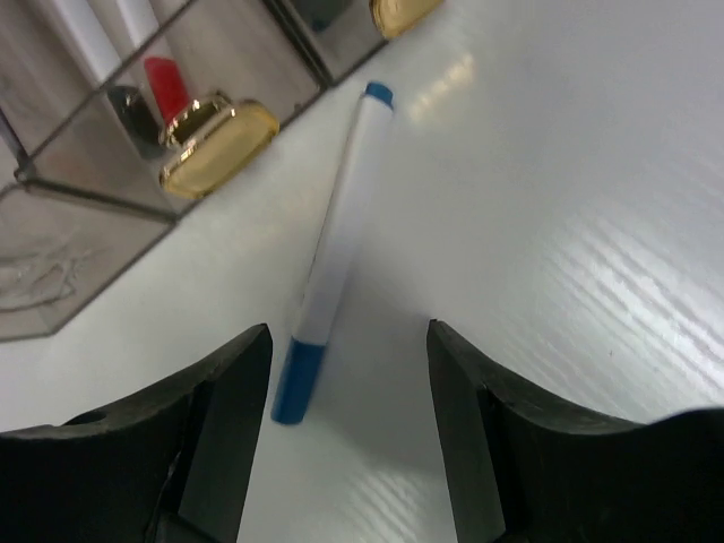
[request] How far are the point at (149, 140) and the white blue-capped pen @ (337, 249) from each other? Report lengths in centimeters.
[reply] About 6.8 cm.
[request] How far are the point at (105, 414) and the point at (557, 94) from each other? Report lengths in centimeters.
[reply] About 15.4 cm.
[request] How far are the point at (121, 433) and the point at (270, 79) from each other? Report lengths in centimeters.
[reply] About 11.6 cm.
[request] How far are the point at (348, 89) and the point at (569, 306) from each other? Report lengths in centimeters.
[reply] About 10.7 cm.
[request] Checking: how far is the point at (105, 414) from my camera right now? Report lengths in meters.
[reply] About 0.077 m.
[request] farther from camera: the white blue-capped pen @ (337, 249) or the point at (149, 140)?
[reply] The white blue-capped pen @ (337, 249).
